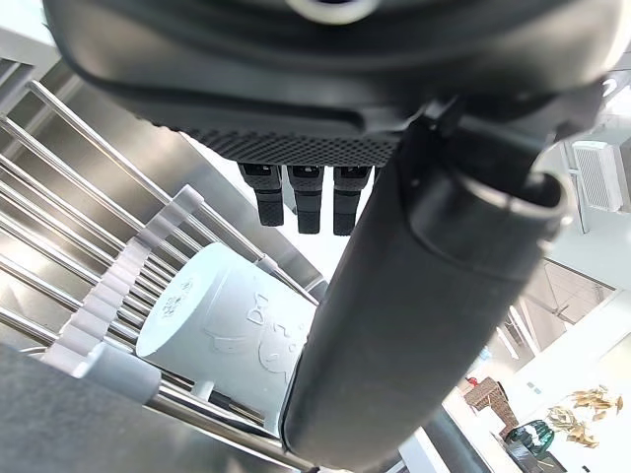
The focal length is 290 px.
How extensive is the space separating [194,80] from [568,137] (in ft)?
0.196

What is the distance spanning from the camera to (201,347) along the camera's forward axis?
0.145 meters

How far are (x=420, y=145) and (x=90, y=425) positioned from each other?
0.117 metres

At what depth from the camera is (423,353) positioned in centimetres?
5.7

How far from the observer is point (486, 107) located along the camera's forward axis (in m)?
0.043

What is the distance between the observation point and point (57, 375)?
100 mm

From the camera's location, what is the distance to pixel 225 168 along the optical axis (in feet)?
1.145

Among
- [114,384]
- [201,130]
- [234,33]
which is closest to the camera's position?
[234,33]

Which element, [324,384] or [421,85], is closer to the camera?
[421,85]

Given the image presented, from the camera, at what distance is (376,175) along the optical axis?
0.404ft

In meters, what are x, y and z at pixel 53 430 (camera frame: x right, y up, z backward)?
(-0.068, -0.044, -0.070)

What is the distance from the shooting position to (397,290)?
0.052 m

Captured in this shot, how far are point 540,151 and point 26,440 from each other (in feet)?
0.381

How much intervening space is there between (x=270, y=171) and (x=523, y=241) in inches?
4.03

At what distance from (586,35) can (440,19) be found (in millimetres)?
19

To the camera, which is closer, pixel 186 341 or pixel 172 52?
pixel 172 52

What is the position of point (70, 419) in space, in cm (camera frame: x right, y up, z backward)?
(-7.3, -4.8, -8.1)

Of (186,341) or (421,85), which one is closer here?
(421,85)

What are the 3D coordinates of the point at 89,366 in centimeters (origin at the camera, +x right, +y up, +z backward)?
(-10.3, -5.0, -12.5)

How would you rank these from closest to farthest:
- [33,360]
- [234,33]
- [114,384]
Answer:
[234,33] → [33,360] → [114,384]

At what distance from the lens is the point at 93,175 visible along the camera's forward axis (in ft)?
0.981

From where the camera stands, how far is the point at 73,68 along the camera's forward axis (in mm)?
46

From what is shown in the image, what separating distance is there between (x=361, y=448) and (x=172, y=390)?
95mm
